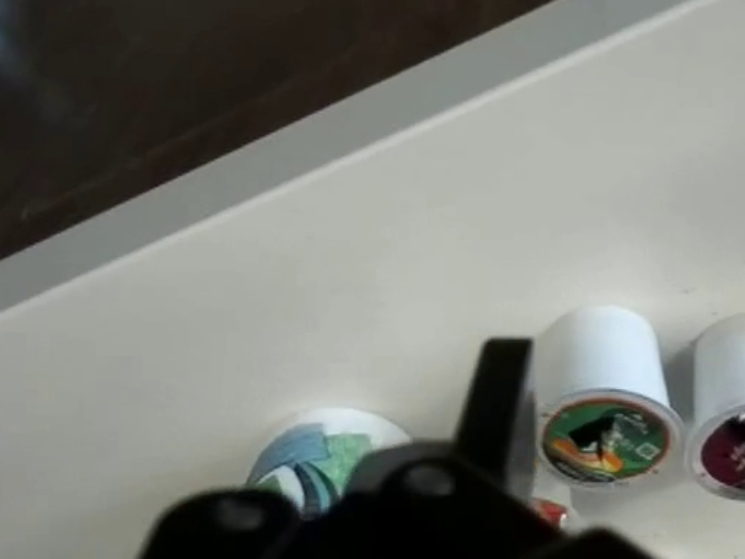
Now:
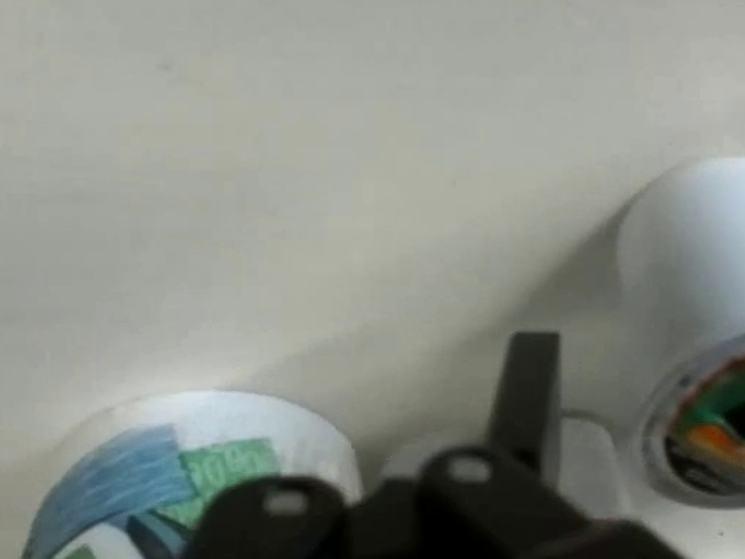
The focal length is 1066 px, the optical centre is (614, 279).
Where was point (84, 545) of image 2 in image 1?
[273, 474]
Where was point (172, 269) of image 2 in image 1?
[326, 343]
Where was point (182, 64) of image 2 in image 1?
[334, 252]
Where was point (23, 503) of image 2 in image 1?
[248, 460]
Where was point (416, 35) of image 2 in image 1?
[436, 243]
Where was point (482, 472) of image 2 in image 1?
on the gripper
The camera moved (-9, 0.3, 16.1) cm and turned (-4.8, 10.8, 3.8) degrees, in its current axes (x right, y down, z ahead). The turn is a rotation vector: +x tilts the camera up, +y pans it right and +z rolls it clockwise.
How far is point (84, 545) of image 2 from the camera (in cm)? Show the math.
In image 1: (273, 474)
Lens distortion: small
Corrected for the turn = (273, 474) rotated by (4.8, -10.8, -3.8) degrees = (53, 425)
Shift in y = 425 - 545 = -120 px
Pixels from centre = 425 - 279 = 146 px
Depth = (focal length * move down - pixels from centre * move ahead) / shift = (1066 * 0.3 - 146 * 16.1) / (-120) = (319.8 - 2350.6) / (-120) = -2030.8 / (-120) = 16.9 cm
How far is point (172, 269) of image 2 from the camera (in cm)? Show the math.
In image 1: (326, 343)
Lens distortion: small
Corrected for the turn = (326, 343) rotated by (4.8, -10.8, -3.8) degrees = (99, 282)
Shift in x = 99 - 172 = -73 px
Pixels from centre = 99 - 614 = -515 px
Depth = (focal length * move right - pixels from centre * move ahead) / shift = (1066 * (-9) - (-515) * 16.1) / (-73) = (-9594 - (-8291.5)) / (-73) = -1302.5 / (-73) = 17.8 cm
